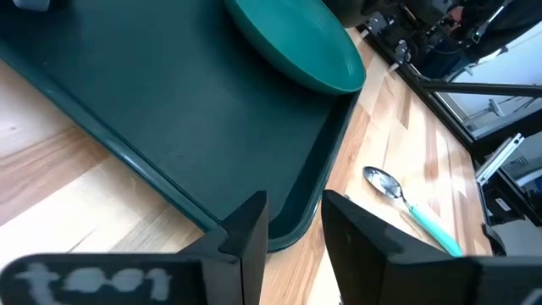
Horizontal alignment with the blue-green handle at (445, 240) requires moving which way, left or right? right
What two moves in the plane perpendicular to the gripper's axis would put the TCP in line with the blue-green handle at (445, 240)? 22.8 cm to the right; 18.4 cm down
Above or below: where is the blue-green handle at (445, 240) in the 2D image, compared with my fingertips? below
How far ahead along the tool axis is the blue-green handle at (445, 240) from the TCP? 21.9 cm
